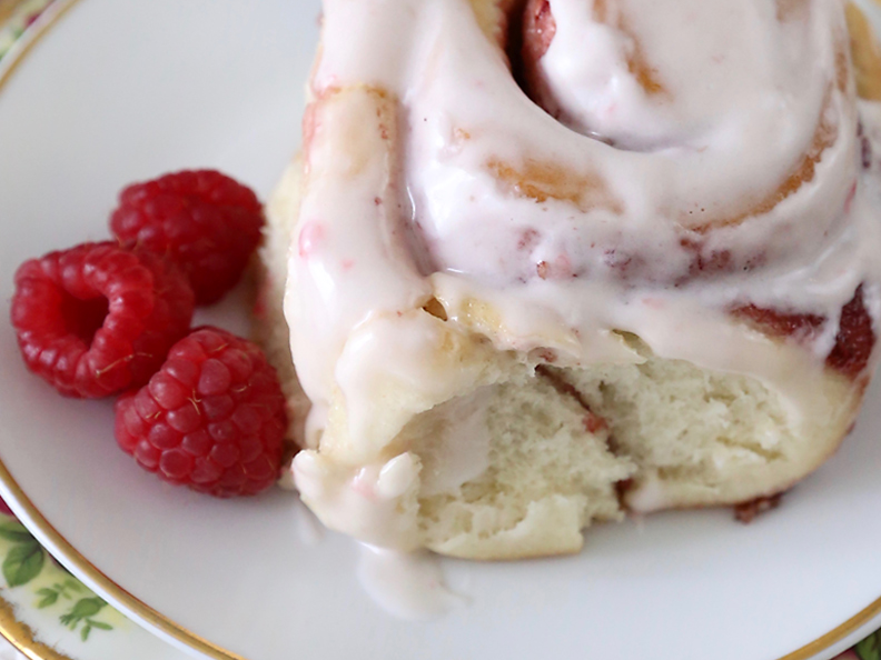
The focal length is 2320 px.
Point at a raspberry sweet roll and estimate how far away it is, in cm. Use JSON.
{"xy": [578, 205], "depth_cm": 30.2}
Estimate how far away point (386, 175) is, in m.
0.31
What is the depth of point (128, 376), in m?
0.32
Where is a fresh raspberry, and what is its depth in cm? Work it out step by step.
Position in the image: (99, 318)
Opposite edges: (16, 331), (192, 301)
Apparent span = sqrt((192 - 16)**2 + (331 - 301)**2) = 179 px
Actual span ~ 2.5 cm
Depth = focal length * actual span / apparent span = 2320 * 2.5 / 179 = 32.4 cm
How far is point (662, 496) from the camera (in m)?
0.33
